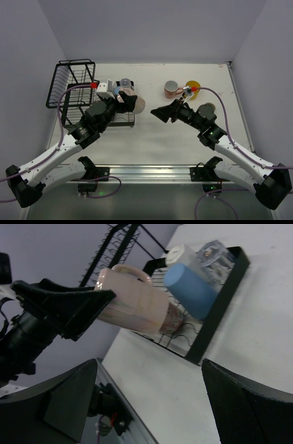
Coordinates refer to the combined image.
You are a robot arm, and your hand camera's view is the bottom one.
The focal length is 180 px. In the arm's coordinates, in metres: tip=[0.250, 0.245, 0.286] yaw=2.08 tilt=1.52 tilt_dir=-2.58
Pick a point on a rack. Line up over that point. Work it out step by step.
Rack: pixel (220, 311)
Spot straight below the gripper: (260, 412)
Gap right in the image ≈ -0.002 m
Gap up in the image ≈ 0.205 m
Image right, in the arm's axes = (cos(yaw), sin(yaw)) = (cos(2.08), sin(2.08)) = (-0.487, 0.873)
Image up, in the arm's axes = (-sin(yaw), cos(yaw)) = (-0.873, -0.487)
Move = gap right × image right + gap up × image up = -0.002 × (-0.487, 0.873) + 0.205 × (-0.873, -0.487) = (-0.178, -0.102) m
Target = tip + move = (0.250, 0.245) + (-0.178, -0.102) = (0.072, 0.143) m
Length of the move = √((-0.178)² + (-0.102)²) = 0.205 m
Lined up to begin with (within 0.02 m)? 0.205 ≥ 0.02, so no
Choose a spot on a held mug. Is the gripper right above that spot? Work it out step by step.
Held mug: pixel (135, 302)
Spot straight below the gripper: (260, 412)
Gap right in the image ≈ -0.059 m
Gap up in the image ≈ 0.132 m
Image right, in the arm's axes = (cos(yaw), sin(yaw)) = (cos(2.08), sin(2.08)) = (-0.487, 0.873)
Image up, in the arm's axes = (-sin(yaw), cos(yaw)) = (-0.873, -0.487)
Move = gap right × image right + gap up × image up = -0.059 × (-0.487, 0.873) + 0.132 × (-0.873, -0.487) = (-0.087, -0.116) m
Target = tip + move = (0.250, 0.245) + (-0.087, -0.116) = (0.163, 0.129) m
Length of the move = √((-0.087)² + (-0.116)²) = 0.145 m
Lined up (within 0.02 m)? 0.145 ≥ 0.02, so no
